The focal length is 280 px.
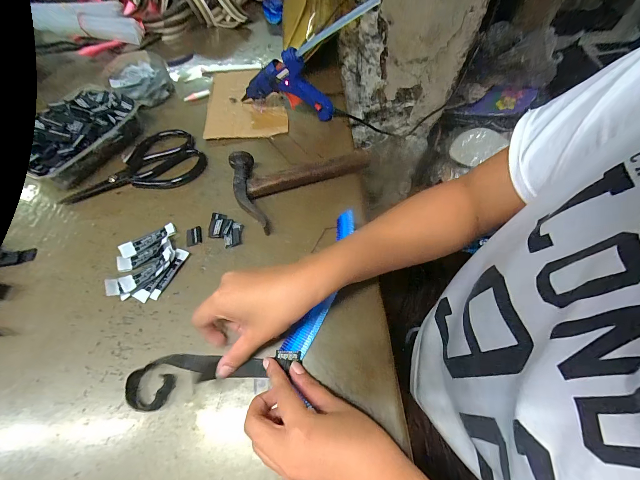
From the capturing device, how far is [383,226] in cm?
28.8

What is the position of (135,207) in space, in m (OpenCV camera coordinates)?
(-0.243, -0.043, 0.375)

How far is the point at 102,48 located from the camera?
0.555 meters

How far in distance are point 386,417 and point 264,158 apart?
0.349 m

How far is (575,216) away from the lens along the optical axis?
18.2 cm

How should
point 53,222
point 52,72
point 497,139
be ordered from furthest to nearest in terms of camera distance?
point 497,139
point 52,72
point 53,222

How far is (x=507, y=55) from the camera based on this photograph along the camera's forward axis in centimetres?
63.3

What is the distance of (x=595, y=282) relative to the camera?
0.163m

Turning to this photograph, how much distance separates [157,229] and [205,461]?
0.254 metres

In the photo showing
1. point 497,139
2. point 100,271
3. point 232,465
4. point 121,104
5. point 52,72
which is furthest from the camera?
point 497,139

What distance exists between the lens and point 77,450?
0.245 metres

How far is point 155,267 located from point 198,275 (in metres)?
0.049

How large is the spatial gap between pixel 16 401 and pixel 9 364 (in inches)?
1.56

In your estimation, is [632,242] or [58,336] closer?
[632,242]

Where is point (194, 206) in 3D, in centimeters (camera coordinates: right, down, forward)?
(-16.5, -4.4, 37.5)

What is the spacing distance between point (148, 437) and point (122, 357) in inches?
3.15

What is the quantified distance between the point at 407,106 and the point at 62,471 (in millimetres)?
670

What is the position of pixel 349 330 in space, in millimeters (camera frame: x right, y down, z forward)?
(31, 94, 296)

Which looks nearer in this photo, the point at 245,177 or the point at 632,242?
the point at 632,242

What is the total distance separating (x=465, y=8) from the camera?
41.0 cm

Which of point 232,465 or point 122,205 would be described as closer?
point 232,465

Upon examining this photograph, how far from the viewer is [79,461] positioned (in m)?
0.241

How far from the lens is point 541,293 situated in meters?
0.193
